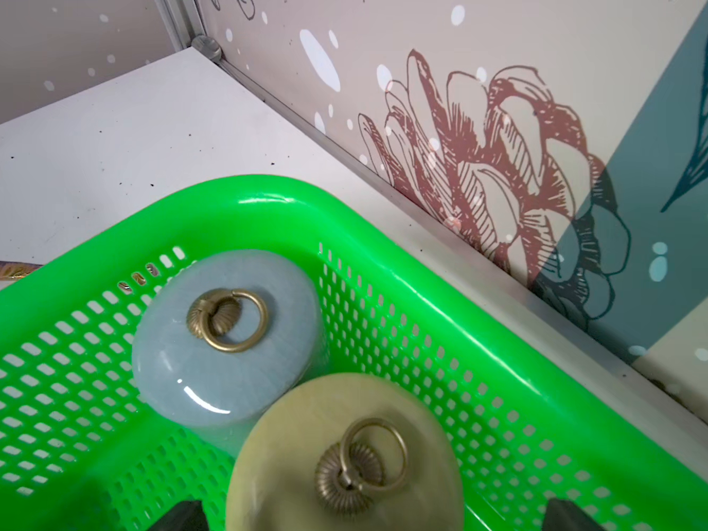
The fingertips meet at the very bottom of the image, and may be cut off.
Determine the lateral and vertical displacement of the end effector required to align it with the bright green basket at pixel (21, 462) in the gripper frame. It's 175 millimeters left and 53 millimeters down in the gripper's frame.
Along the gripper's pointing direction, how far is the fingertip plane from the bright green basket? 64 millimeters or so.
